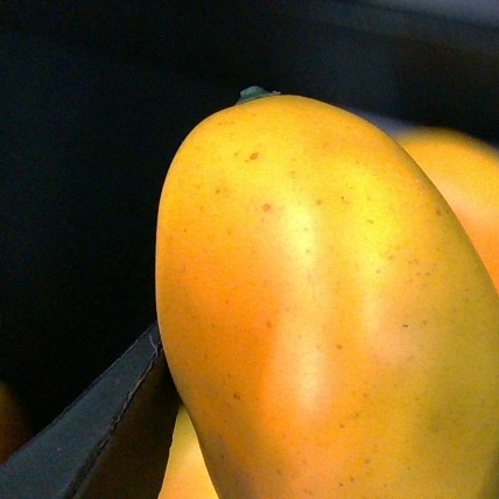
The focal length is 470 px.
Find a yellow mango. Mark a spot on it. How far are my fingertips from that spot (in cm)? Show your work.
Where the fingertips would meet: at (329, 329), depth ≈ 10.0 cm
Yellow mango: at (328, 313), depth ≈ 6.4 cm
Ahead = object depth - fingertip depth = 6.4 - 10.0 = -3.6 cm
Right of the fingertips ≈ -0.3 cm
Down from the fingertips ≈ -1.0 cm
Distance = sqrt(ahead^2 + right^2 + down^2) = sqrt((-3.6)^2 + (-0.3)^2 + (-1.0)^2) = 3.7 cm
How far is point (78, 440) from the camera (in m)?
0.063
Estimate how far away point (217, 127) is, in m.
0.078
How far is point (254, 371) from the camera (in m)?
0.066
